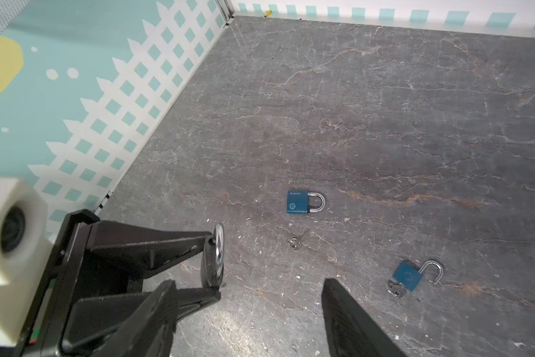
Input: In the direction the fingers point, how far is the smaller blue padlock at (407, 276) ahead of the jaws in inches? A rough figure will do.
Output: around 5in
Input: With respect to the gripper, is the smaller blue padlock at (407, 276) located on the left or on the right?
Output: right
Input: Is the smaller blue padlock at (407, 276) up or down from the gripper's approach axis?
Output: down
